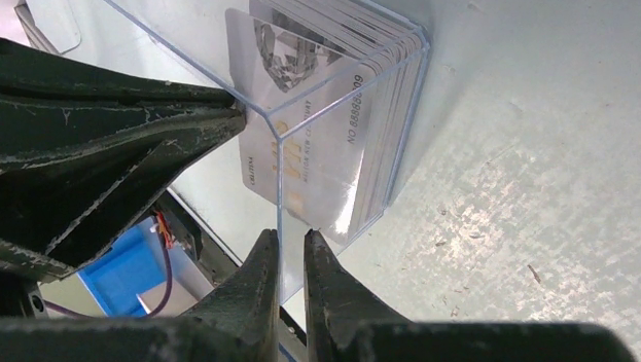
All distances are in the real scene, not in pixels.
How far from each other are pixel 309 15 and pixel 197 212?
12.80 inches

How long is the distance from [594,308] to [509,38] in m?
0.089

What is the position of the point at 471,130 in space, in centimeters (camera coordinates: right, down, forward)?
(4.7, -1.6, 14.1)

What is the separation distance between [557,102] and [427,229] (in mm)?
78

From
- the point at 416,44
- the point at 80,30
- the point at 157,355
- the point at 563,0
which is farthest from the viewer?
the point at 80,30

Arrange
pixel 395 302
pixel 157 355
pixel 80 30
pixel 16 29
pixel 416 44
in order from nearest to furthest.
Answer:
pixel 157 355, pixel 416 44, pixel 395 302, pixel 80 30, pixel 16 29

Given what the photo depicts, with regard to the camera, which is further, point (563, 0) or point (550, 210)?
point (550, 210)

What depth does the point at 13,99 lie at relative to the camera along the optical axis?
0.101 m

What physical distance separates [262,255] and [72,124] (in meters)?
0.059

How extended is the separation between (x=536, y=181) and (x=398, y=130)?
0.046 meters

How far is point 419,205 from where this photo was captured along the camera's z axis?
0.178 m

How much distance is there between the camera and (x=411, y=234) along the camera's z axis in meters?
0.192

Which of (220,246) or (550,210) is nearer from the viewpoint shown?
(550,210)

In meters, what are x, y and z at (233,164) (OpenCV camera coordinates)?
(-0.059, -0.011, 0.293)

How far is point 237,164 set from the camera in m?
0.287

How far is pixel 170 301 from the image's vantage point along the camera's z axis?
638mm

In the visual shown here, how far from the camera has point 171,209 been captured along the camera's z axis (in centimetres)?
45.6

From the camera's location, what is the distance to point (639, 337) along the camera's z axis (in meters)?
0.136

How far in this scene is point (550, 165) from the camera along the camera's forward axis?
0.418 ft

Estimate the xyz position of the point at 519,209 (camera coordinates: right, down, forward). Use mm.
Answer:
(63, 9, 144)

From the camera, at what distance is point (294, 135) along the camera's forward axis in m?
0.159

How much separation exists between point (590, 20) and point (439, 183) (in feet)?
0.241
